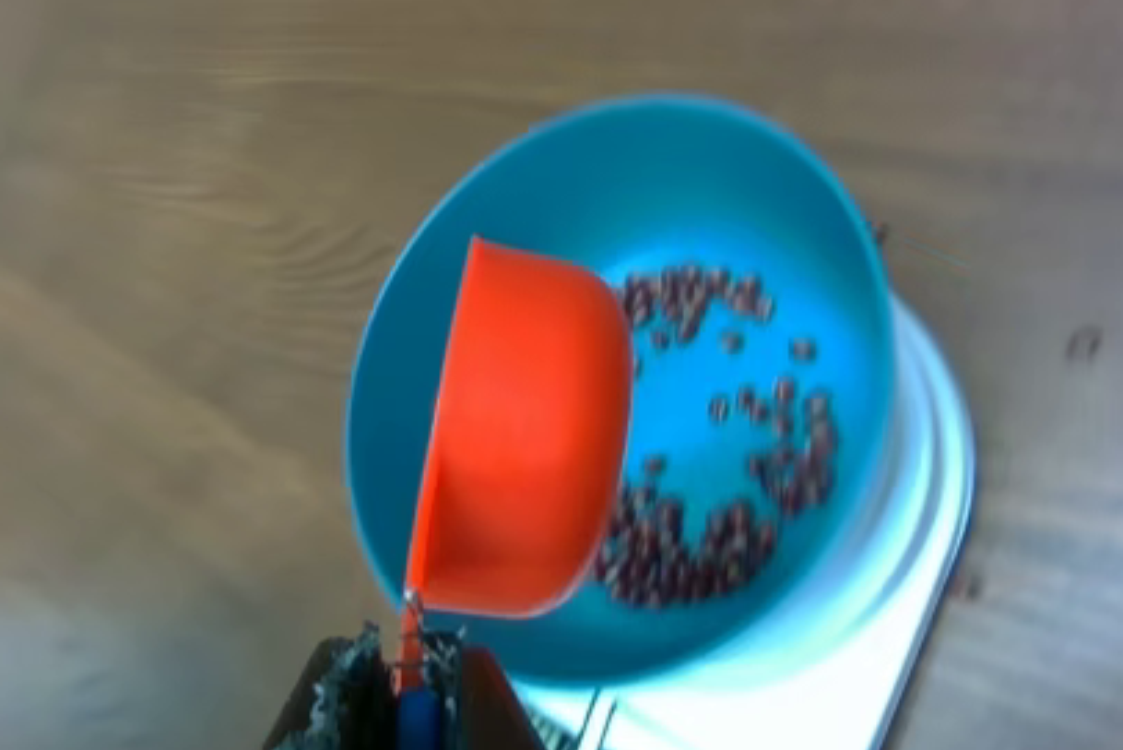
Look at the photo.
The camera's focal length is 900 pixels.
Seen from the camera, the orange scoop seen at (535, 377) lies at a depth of 13 centimeters.
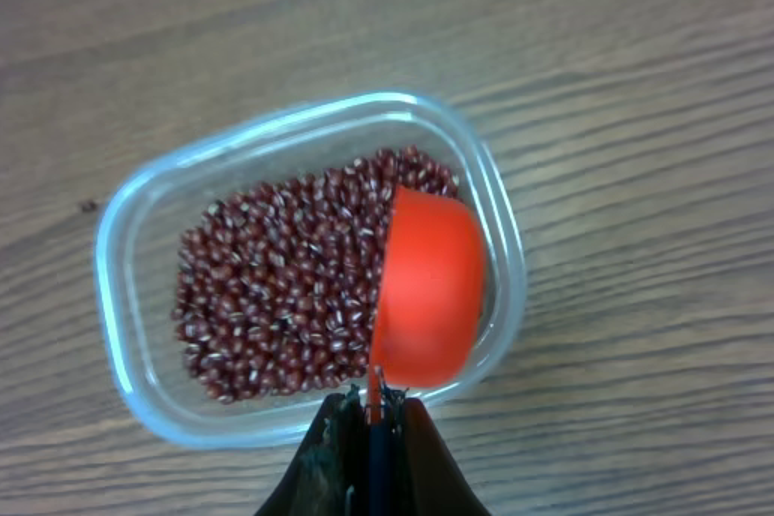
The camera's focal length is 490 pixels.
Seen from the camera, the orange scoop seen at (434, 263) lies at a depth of 13 centimeters.
